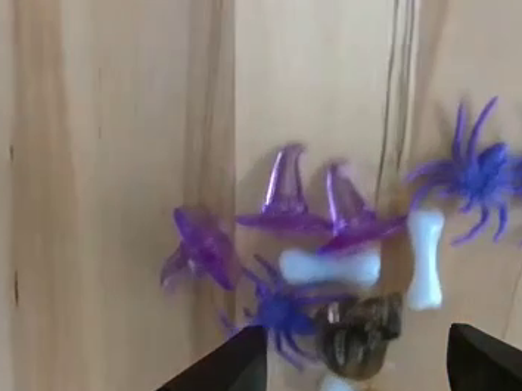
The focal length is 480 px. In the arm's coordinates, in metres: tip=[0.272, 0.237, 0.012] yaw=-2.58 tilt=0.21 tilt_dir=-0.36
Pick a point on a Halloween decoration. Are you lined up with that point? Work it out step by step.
Halloween decoration: pixel (332, 270)
Spot straight below the gripper: (366, 322)
Offset right in the picture ≈ -0.009 m
Offset up in the picture ≈ 0.014 m
Picture right, in the arm's axes = (cos(yaw), sin(yaw)) = (cos(-2.58), sin(-2.58)) = (-0.846, -0.533)
Picture up, in the arm's axes = (-sin(yaw), cos(yaw)) = (0.533, -0.846)
Move = offset right × picture right + offset up × picture up = -0.009 × (-0.846, -0.533) + 0.014 × (0.533, -0.846) = (0.015, -0.007) m
New position = tip + move = (0.272, 0.237) + (0.015, -0.007) = (0.287, 0.230) m
Length of the move = √(0.015² + (-0.007)²) = 0.017 m
Lined up (within 0.02 m)? 0.017 < 0.02, so yes
